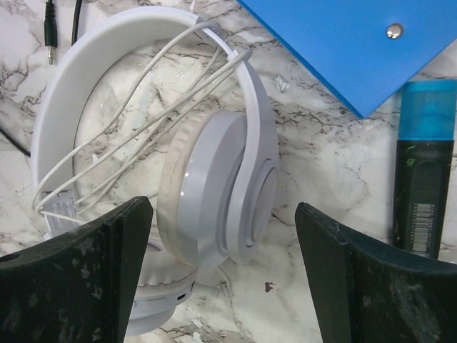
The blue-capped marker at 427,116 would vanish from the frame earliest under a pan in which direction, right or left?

left

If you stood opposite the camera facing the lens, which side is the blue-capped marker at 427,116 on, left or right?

left

